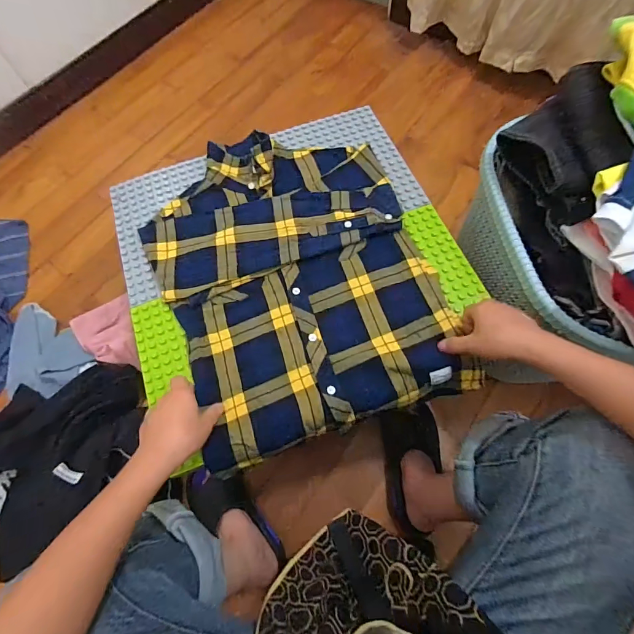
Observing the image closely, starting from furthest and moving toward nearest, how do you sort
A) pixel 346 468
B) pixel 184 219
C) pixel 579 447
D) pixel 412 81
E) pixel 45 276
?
1. pixel 412 81
2. pixel 45 276
3. pixel 346 468
4. pixel 184 219
5. pixel 579 447

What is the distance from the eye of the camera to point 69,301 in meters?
0.891

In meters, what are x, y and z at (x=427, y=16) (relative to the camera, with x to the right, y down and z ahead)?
(0.332, -0.905, 1.097)

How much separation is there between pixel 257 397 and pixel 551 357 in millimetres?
343

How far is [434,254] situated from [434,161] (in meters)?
0.643

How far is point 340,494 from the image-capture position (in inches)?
28.98

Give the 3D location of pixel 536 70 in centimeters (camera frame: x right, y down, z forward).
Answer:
(63.5, -71.3, 106.7)

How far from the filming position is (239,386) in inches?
19.88

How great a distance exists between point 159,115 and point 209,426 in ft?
3.680

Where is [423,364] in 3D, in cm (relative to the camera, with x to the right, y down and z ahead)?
(14.2, 6.3, 50.3)

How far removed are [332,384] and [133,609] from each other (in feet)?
0.982

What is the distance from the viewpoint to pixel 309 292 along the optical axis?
54.7 cm

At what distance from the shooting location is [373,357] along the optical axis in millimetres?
499

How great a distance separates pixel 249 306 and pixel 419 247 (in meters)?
0.278

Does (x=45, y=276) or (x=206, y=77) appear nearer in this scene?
(x=45, y=276)

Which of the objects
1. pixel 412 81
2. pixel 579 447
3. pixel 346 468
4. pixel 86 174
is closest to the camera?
pixel 579 447

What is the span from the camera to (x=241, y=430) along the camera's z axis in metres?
0.480

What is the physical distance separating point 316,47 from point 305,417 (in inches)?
47.16

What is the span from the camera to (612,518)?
1.126ft

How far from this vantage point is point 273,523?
0.718m

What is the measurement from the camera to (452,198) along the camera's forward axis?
96.6 centimetres

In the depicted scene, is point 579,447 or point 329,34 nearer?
point 579,447

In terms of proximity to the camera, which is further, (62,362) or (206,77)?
(206,77)
